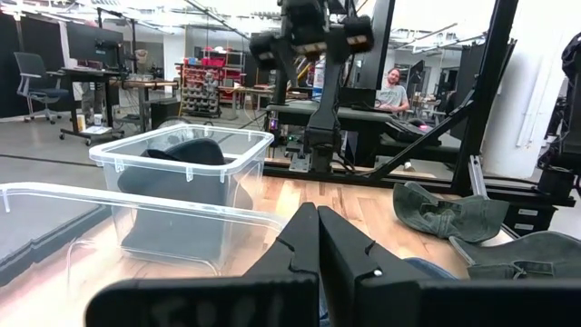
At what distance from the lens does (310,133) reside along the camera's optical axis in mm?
737

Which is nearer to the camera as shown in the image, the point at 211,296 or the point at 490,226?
the point at 211,296

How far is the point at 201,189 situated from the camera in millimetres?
376

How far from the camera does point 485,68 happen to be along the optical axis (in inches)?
25.56

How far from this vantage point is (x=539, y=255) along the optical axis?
0.494m

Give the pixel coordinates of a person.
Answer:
[392,90]

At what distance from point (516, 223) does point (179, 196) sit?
91.8 centimetres

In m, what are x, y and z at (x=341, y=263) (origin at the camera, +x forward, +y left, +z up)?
(0.071, -0.012, -0.023)

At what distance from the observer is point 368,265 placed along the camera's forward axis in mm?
64

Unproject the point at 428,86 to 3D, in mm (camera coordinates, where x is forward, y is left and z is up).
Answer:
(4535, -2095, 1243)

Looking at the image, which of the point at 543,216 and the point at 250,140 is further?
the point at 543,216

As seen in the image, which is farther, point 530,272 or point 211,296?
point 530,272

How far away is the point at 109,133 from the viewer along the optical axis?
3884 mm

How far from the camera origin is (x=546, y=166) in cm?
77.3

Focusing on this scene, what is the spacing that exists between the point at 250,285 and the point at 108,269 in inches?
15.58

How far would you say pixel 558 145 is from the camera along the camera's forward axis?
0.733 m

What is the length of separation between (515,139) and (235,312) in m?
4.324

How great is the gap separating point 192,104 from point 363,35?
15.024 feet
